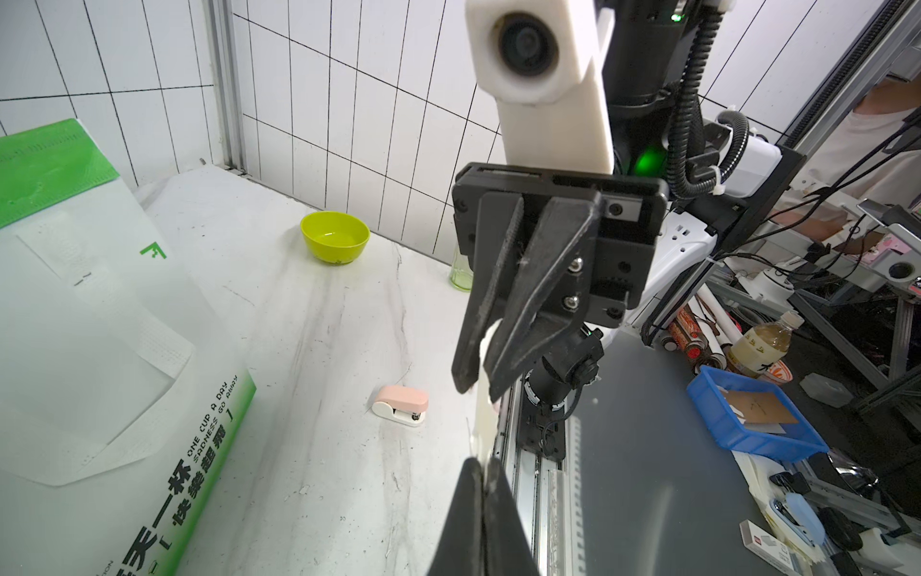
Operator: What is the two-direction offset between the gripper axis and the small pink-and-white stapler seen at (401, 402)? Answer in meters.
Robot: left by 0.091 meters and down by 0.204 meters
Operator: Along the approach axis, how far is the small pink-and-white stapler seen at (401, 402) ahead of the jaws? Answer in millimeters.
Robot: 231 millimeters
